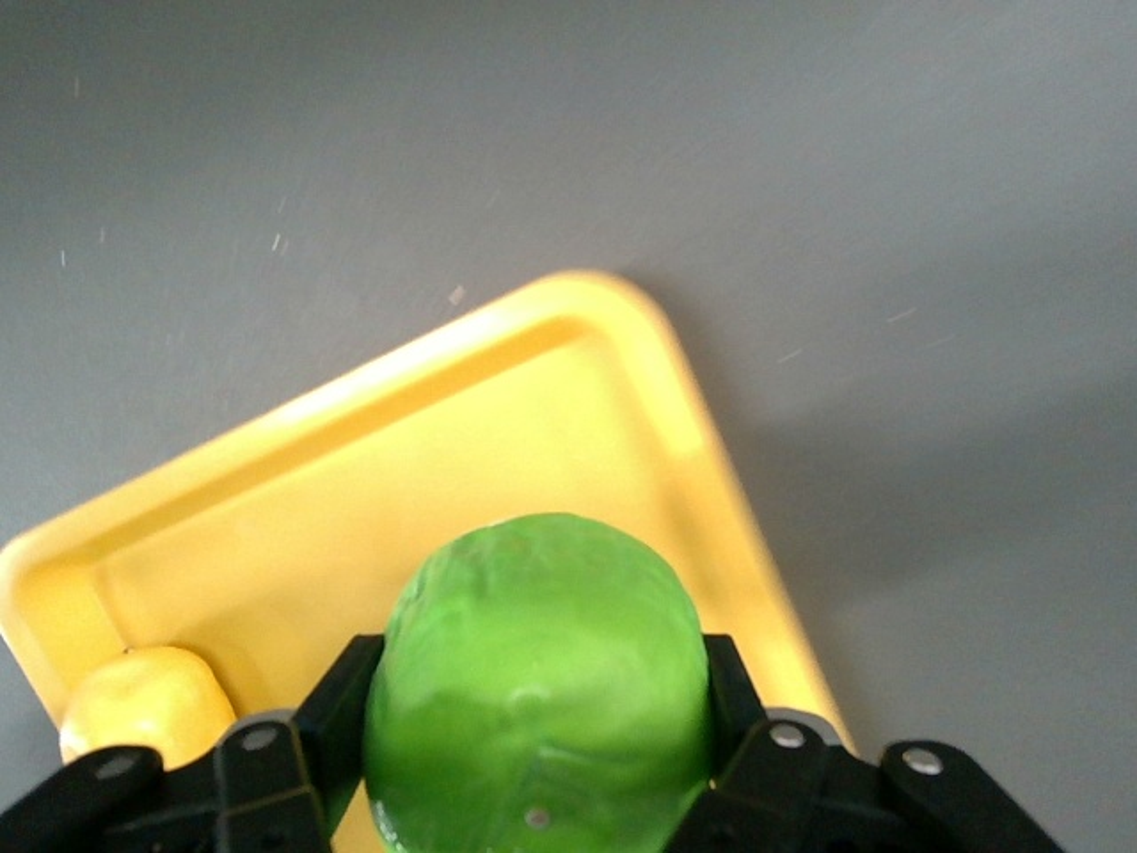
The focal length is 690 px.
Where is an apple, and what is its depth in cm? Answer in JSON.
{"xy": [533, 685], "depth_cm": 11.4}
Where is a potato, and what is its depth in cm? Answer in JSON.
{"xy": [143, 702], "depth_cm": 28.6}
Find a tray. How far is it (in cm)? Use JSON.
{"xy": [445, 409], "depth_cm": 29.0}
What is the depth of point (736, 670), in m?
0.13
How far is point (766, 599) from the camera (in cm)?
25.9
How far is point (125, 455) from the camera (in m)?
0.32
